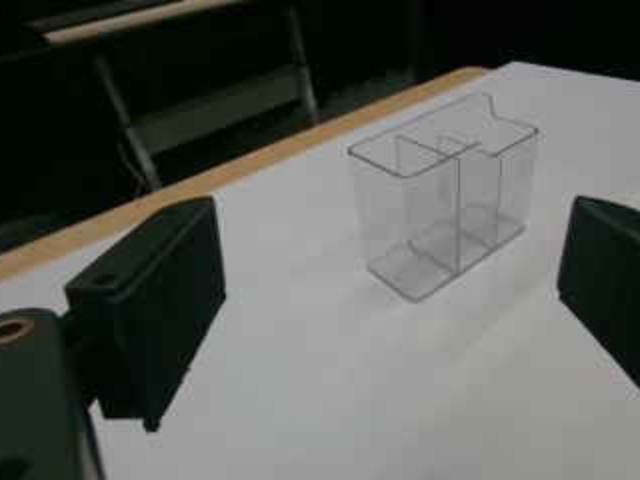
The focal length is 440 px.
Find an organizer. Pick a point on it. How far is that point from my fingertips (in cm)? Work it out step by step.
Where the fingertips would meet: at (381, 221), depth ≈ 10.8 cm
Organizer: at (445, 197), depth ≈ 27.3 cm
Forward = object depth − fingertip depth = 27.3 − 10.8 = 16.5 cm
Right of the fingertips ≈ 4.7 cm
Down from the fingertips ≈ -2.3 cm
Distance = √(forward² + right² + down²) = √(16.5² + 4.7² + (-2.3)²) = 17.3 cm
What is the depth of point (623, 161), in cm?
42.4
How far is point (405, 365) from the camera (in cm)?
26.8
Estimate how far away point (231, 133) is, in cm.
232.6
